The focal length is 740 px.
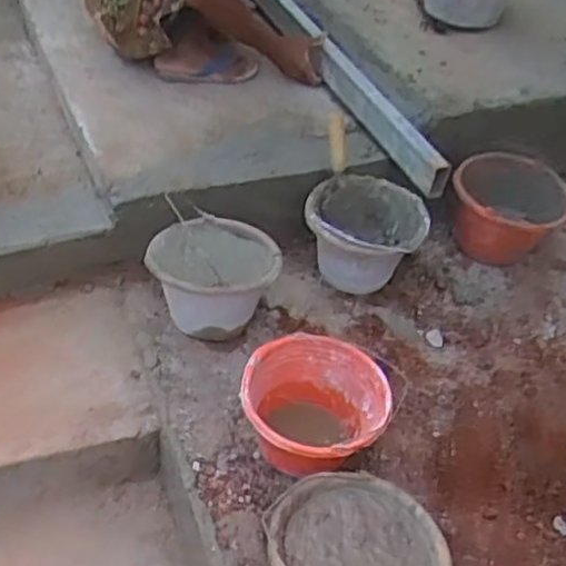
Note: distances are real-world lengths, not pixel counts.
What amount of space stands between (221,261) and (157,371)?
0.829 ft

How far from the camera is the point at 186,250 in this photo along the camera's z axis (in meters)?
1.452

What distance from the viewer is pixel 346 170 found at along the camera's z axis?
1670mm

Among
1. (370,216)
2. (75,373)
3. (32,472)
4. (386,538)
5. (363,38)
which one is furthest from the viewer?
(363,38)

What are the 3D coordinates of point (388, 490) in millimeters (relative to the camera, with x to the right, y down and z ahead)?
(159, 317, 1125)

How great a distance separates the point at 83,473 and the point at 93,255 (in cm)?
50.2

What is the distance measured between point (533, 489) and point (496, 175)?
67.4 centimetres

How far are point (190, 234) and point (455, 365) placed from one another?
587mm

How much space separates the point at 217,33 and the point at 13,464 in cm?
126.5

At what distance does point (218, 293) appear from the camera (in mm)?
1401

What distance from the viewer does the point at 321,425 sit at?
4.585 ft

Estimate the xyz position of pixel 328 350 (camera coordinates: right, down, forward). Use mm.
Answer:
(78, 123, 1330)

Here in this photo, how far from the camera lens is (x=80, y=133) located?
1.859 metres

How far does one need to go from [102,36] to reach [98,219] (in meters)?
0.807

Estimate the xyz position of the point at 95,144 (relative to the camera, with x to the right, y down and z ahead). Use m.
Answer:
(-0.451, -0.330, 1.767)

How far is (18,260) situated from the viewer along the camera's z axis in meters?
1.574

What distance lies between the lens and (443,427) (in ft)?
4.590

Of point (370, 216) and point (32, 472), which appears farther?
point (370, 216)

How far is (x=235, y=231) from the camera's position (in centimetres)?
155.2

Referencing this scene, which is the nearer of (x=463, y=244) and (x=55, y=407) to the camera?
(x=55, y=407)

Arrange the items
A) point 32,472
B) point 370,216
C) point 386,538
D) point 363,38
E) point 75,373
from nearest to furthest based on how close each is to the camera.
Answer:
point 386,538
point 32,472
point 75,373
point 370,216
point 363,38

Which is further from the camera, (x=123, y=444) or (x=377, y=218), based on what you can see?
(x=377, y=218)

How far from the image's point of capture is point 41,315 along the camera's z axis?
5.182 feet
